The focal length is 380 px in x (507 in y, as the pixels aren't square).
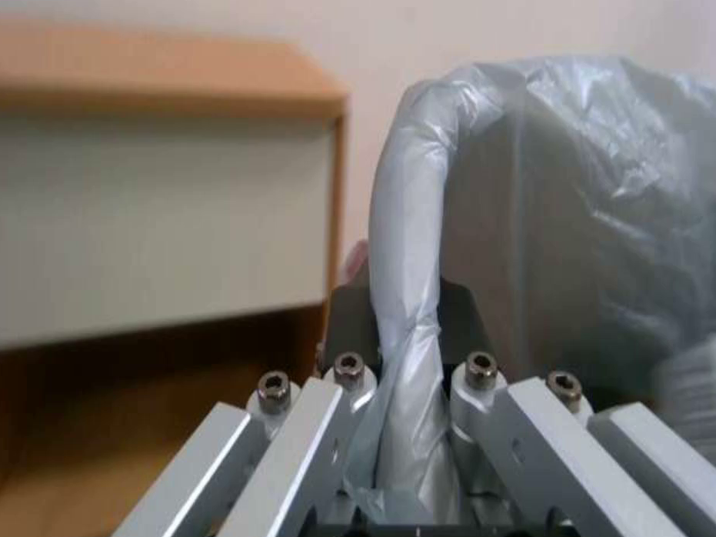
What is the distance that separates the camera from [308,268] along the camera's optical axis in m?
0.37

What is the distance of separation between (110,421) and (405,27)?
2.173ft

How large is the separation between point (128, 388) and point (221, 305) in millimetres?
324

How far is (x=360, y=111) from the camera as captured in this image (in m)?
0.69

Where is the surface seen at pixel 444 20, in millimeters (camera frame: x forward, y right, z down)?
(682, 158, -340)

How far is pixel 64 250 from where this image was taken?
290 millimetres

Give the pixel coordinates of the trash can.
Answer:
(491, 241)

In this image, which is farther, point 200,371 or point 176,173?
point 200,371

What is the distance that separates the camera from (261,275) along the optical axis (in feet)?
1.17

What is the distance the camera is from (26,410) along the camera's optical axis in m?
0.49

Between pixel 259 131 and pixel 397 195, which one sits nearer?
pixel 397 195

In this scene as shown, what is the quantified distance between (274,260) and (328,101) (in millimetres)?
122

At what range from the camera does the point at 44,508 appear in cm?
42.7

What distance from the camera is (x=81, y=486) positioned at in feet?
1.47

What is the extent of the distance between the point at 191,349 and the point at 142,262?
35.6 centimetres

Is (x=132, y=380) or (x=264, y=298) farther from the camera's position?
(x=132, y=380)

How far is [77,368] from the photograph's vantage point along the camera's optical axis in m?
0.57

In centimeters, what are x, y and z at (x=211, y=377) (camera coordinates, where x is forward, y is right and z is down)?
(59.8, -23.4, 13.1)
